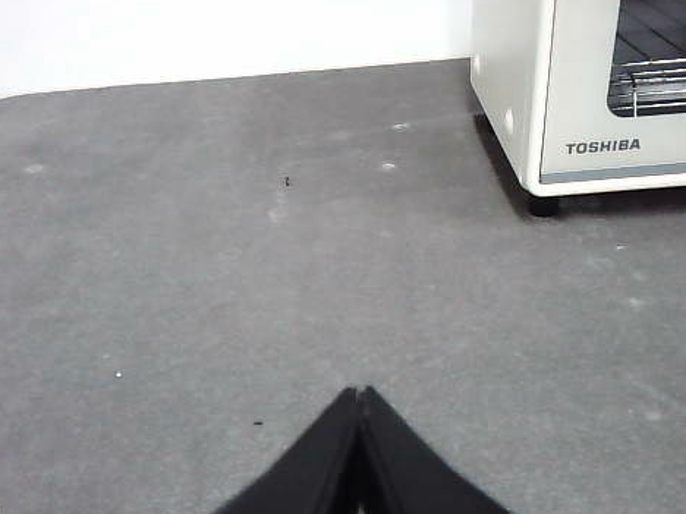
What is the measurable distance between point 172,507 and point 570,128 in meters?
0.27

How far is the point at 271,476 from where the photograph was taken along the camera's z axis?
9.3 centimetres

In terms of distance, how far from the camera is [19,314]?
0.36 metres

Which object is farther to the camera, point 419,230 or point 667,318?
point 419,230

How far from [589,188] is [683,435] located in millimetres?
161

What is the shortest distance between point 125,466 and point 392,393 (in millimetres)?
114

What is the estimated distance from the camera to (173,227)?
43.5 centimetres

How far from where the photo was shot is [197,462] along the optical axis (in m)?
0.27

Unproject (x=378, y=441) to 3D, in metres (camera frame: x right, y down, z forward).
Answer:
(0.006, 0.029, 0.104)

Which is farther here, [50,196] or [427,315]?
[50,196]

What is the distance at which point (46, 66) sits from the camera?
687mm

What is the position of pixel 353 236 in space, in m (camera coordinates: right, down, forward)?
(0.007, -0.013, 0.409)

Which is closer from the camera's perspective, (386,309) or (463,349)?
(463,349)

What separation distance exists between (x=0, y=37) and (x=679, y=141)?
2.047ft

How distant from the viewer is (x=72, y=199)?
481mm

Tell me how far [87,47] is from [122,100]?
0.217ft

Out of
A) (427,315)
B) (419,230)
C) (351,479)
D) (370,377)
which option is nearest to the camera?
(351,479)

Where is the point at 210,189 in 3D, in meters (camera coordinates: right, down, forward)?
(-0.094, -0.048, 0.478)

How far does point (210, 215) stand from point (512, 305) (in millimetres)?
211

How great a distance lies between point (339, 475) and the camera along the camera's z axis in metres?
0.10

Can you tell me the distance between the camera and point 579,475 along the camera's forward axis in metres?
0.25

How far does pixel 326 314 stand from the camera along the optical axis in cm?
34.4

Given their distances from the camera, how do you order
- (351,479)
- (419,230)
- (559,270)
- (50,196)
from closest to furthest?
(351,479) < (559,270) < (419,230) < (50,196)
